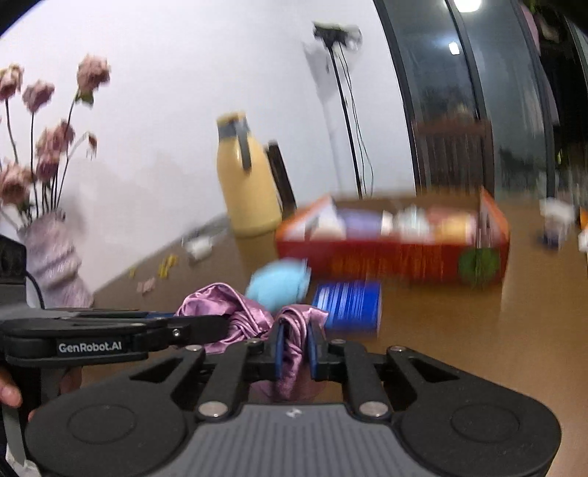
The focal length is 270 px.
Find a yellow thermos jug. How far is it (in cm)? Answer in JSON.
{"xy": [246, 178], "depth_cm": 63.1}
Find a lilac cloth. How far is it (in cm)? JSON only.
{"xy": [252, 320], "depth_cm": 16.7}
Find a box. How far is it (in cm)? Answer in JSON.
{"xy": [378, 257], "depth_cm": 33.8}
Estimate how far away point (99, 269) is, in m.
0.601
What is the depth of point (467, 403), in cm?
5.1
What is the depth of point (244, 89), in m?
1.071
